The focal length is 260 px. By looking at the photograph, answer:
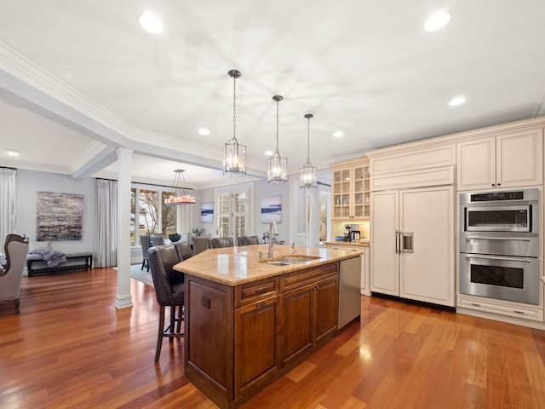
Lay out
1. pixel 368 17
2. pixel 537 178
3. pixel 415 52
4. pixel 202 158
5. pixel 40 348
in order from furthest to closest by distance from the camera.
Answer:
pixel 202 158 > pixel 537 178 > pixel 40 348 > pixel 415 52 > pixel 368 17

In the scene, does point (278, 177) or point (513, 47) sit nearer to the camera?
point (513, 47)

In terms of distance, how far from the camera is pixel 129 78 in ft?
8.25

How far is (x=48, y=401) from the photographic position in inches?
73.0

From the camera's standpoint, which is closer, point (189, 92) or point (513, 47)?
point (513, 47)

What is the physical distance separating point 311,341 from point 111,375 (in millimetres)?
1754

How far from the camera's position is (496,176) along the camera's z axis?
11.0 feet

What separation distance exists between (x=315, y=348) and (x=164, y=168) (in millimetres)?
5838

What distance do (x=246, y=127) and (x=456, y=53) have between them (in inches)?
99.8

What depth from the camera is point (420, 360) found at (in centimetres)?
243

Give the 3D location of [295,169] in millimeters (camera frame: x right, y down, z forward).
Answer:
(572, -843, 6309)

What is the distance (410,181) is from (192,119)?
3365 mm

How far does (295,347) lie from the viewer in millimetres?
2277

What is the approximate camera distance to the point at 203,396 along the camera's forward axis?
1917 mm

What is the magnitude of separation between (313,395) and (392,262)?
2796mm

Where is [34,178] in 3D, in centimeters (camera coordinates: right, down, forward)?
(-585, -64, 634)

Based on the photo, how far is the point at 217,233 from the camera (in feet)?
28.7

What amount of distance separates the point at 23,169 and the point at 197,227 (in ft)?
16.1

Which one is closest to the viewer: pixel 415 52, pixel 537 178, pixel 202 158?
pixel 415 52

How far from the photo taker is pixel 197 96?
9.43ft

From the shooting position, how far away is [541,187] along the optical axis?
3.08 metres

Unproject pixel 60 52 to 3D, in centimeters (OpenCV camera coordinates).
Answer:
(-175, -125, 212)

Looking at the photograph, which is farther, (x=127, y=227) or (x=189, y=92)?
(x=127, y=227)
